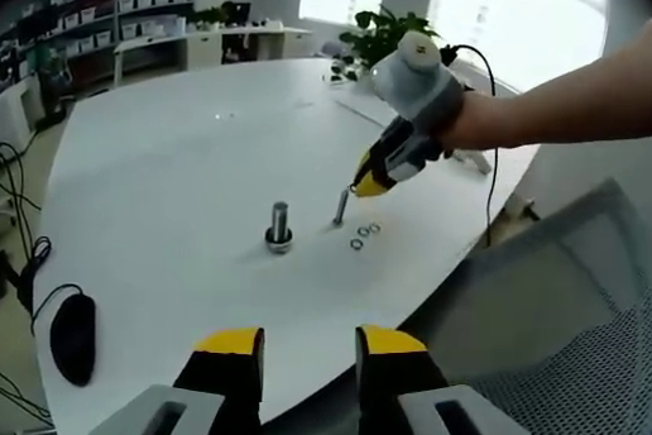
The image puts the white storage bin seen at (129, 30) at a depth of 328.2 cm.
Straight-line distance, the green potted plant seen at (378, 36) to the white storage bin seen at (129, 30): 505.0 cm.
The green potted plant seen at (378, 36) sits 84.8 cm from the camera.
